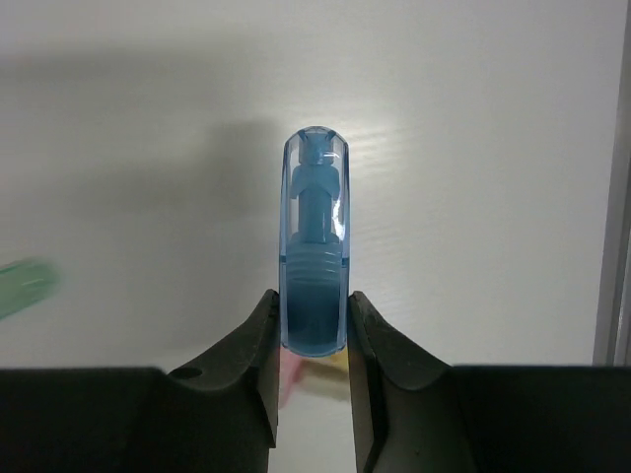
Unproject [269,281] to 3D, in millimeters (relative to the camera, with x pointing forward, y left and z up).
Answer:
(213, 28, -23)

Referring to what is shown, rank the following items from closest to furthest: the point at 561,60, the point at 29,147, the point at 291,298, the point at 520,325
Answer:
the point at 291,298
the point at 29,147
the point at 561,60
the point at 520,325

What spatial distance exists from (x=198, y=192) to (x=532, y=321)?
0.763 ft

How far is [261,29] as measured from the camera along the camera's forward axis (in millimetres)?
178

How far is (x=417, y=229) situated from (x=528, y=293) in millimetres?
98

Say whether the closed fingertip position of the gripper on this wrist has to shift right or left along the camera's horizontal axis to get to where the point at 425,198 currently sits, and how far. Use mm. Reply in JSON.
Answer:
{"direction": "right", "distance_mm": 62}

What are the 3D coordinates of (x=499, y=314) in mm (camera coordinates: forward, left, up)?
(255, -119, -50)

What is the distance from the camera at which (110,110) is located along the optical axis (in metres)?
0.173

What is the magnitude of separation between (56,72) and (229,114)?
0.074 metres

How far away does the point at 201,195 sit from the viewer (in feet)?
0.631

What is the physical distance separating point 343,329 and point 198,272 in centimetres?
10.2

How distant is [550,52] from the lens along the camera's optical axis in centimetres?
21.3

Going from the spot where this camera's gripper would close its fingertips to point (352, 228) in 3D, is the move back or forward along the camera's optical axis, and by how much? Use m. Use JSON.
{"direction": "forward", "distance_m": 0.066}

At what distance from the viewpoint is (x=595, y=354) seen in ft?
0.940

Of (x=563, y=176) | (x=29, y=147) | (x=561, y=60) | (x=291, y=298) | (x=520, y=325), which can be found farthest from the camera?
(x=520, y=325)

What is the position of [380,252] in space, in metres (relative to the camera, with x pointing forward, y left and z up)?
(0.223, -0.034, -0.008)

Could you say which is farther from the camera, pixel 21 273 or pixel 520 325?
pixel 520 325

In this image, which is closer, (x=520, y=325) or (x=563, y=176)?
(x=563, y=176)

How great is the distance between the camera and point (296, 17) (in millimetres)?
180

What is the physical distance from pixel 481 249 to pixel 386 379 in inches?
7.72

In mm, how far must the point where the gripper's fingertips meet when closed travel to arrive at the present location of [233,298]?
77

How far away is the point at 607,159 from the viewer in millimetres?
241

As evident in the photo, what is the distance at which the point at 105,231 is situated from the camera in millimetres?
187

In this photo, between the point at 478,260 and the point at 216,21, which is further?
the point at 478,260

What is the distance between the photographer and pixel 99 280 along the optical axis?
192mm

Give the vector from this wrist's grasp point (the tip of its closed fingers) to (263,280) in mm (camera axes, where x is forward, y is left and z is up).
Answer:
(63, 29, 1)

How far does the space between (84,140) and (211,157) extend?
56 mm
